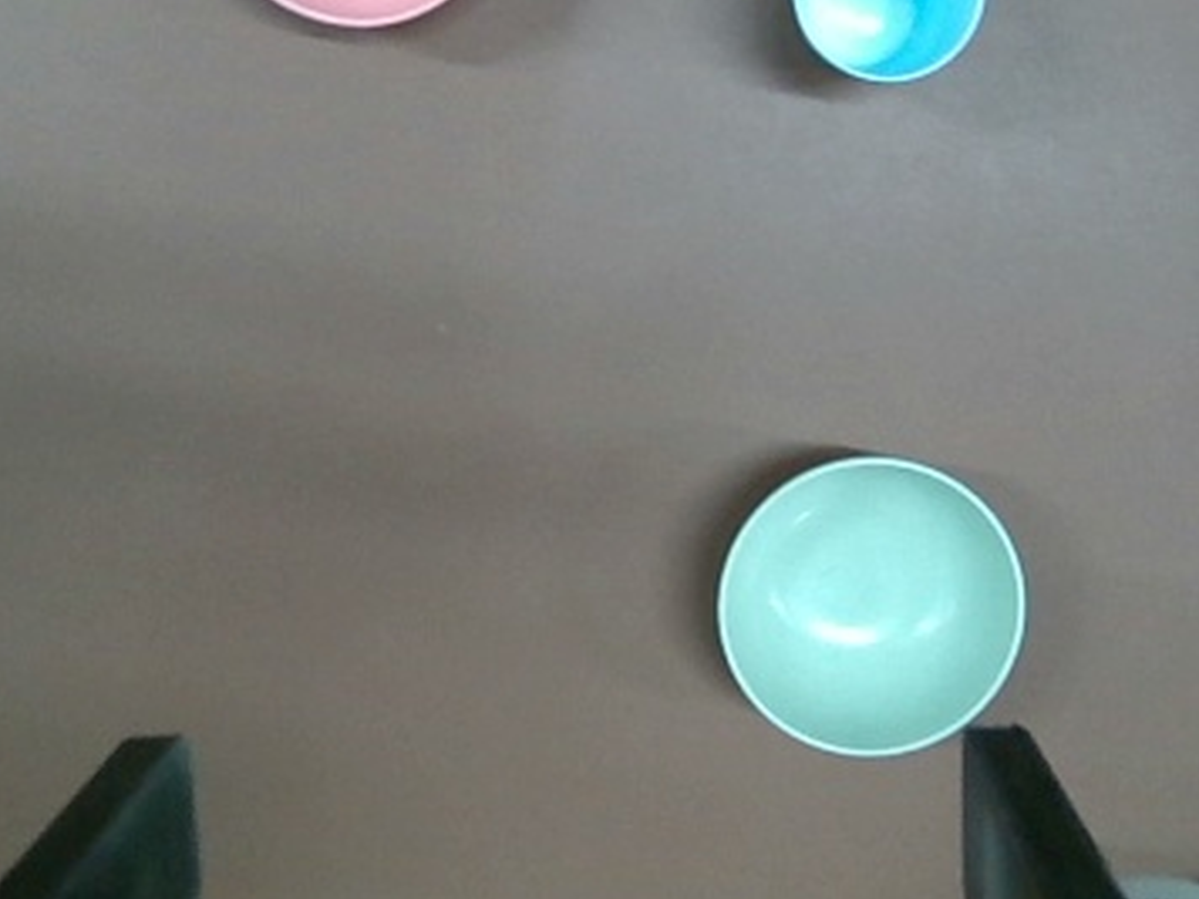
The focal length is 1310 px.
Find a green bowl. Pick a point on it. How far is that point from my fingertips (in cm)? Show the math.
Where the fingertips would meet: at (582, 745), depth ≈ 16.4 cm
Green bowl: at (873, 587), depth ≈ 61.7 cm
Forward = object depth - fingertip depth = 61.7 - 16.4 = 45.3 cm
Right of the fingertips ≈ 10.8 cm
Down from the fingertips ≈ 9.0 cm
Total distance = sqrt(forward^2 + right^2 + down^2) = sqrt(45.3^2 + 10.8^2 + 9.0^2) = 47.4 cm
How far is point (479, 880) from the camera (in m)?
0.64
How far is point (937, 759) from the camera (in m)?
0.63
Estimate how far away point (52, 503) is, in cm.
61.8
